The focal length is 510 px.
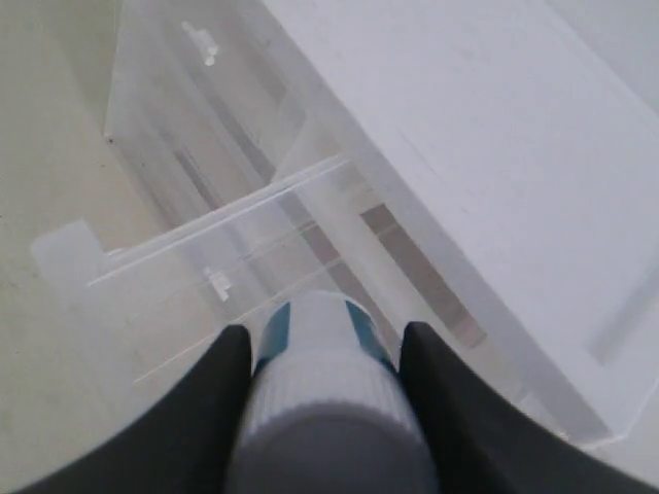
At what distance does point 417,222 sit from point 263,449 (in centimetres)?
14.6

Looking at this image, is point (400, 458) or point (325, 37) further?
point (325, 37)

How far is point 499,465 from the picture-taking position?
6.5 centimetres

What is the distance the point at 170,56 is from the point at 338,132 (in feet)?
0.51

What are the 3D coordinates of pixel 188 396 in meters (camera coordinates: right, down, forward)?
(-0.023, 0.028, 0.084)

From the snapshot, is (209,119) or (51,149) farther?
(51,149)

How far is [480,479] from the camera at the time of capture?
0.06 metres

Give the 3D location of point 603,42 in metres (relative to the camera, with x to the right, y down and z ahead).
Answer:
(0.197, -0.131, 0.366)

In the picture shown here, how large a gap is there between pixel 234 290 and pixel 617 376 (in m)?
0.26

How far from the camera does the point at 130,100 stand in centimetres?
39.1

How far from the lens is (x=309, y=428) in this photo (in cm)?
7.9

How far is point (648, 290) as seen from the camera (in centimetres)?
23.6

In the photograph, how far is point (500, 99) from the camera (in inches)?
11.17

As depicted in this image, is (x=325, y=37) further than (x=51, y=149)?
No

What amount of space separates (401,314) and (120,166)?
28.9cm

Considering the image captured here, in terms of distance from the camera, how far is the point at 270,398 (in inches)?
3.38

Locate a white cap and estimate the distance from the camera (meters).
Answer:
(324, 395), 0.081 meters

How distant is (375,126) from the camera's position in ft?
0.74
